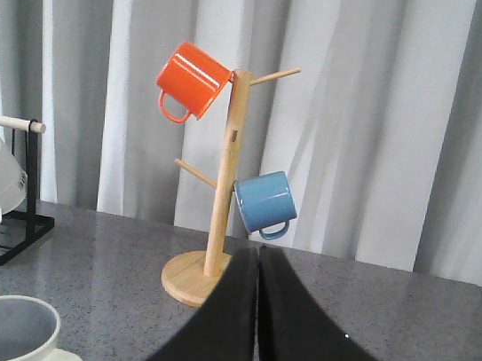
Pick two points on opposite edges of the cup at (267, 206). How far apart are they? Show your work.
Actual size ≈ 6.7 cm
Endpoints: (241, 213), (292, 200)
Apparent size = √((292 − 241)² + (213 − 200)²) = 53 px
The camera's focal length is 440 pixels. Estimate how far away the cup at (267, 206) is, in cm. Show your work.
Depth = focal length × actual size ÷ apparent size = 440 × 6.7 ÷ 53 = 55.6 cm
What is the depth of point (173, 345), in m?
0.070
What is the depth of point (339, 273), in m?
0.688
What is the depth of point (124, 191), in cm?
74.1
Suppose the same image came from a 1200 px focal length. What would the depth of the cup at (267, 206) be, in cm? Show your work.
Depth = focal length × actual size ÷ apparent size = 1200 × 6.7 ÷ 53 = 151.7 cm
